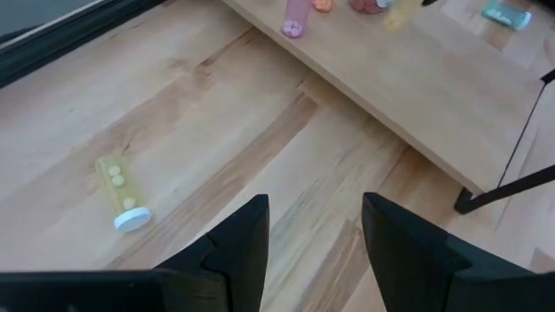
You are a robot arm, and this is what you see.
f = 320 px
<question>In terms of distance to the camera, which is greater: the point at (82,42) or the yellow bottle at pixel (120,194)?</question>
<answer>That would be the point at (82,42).</answer>
<question>Can you tell how far the point at (428,36) is from the camera?</question>
<answer>Estimated at 0.369 meters.</answer>
<question>I'm wondering how far the yellow bottle at pixel (120,194) is from the point at (32,134).</question>
<answer>I get 0.098 meters.</answer>
<question>Depth of the point at (32,134) from the viewer?</question>
<answer>The camera is 0.284 meters from the point at (32,134).</answer>
<question>Along the viewing direction, how far away is the point at (264,66)?</question>
<answer>Roughly 0.363 meters.</answer>
<question>Of the two, the point at (379,8) and the point at (15,218), which is closest to the camera?</question>
<answer>Should be the point at (15,218).</answer>
<question>Please report the distance between the lens and the point at (303,105).</question>
<answer>Roughly 0.348 meters from the viewpoint.</answer>
<question>I'd like to know the distance between the point at (264,66) and the point at (82,42).</question>
<answer>~0.189 meters</answer>
